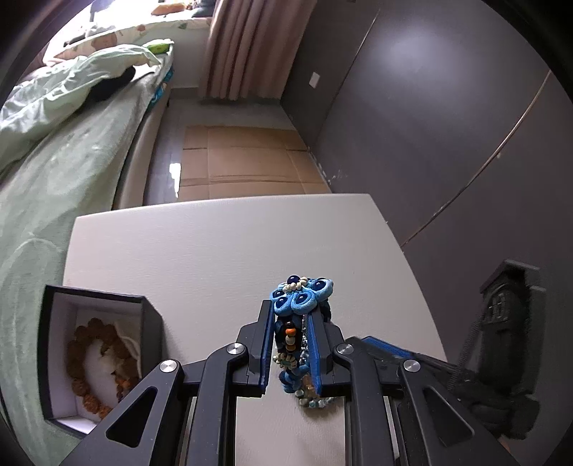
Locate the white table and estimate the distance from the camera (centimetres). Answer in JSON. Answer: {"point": [214, 251], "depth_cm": 22}
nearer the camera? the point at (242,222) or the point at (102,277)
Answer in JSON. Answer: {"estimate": "point at (102,277)"}
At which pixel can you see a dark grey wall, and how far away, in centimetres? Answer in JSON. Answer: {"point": [429, 125], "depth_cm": 48}
